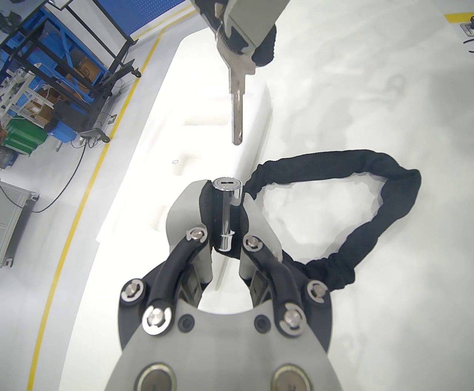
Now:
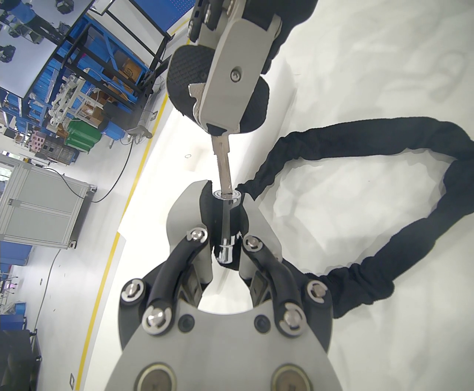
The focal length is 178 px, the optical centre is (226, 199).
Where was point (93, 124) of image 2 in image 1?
[39, 124]
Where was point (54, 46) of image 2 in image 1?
[5, 35]
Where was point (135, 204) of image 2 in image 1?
[113, 210]
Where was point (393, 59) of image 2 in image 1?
[346, 95]
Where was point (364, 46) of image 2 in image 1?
[325, 83]
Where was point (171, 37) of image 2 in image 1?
[134, 41]
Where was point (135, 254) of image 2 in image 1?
[110, 264]
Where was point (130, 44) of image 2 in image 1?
[89, 43]
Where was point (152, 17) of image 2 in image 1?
[115, 20]
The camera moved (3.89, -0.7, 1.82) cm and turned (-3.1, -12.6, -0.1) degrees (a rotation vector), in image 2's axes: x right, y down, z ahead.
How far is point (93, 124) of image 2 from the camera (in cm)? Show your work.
Same point in image 1: (39, 124)
Lens distortion: too large to triangulate
Depth: about 263.3 cm
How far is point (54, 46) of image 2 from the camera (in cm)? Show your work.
Same point in image 1: (5, 35)
Lens distortion: too large to triangulate
Depth: about 142.5 cm
